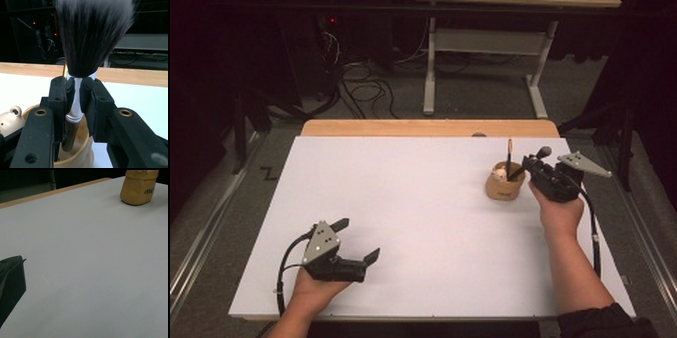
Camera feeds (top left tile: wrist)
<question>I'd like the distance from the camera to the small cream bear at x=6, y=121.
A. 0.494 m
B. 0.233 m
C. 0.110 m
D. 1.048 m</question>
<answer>C</answer>
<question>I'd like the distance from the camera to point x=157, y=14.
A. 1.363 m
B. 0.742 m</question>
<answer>A</answer>
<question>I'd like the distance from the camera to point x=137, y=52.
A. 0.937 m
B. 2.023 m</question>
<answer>B</answer>
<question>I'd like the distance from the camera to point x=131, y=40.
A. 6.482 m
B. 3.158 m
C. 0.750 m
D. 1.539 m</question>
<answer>D</answer>
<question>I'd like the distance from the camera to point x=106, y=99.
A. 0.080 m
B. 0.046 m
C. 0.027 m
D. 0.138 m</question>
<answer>A</answer>
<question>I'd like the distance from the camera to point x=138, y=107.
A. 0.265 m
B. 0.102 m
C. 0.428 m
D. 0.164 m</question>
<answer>A</answer>
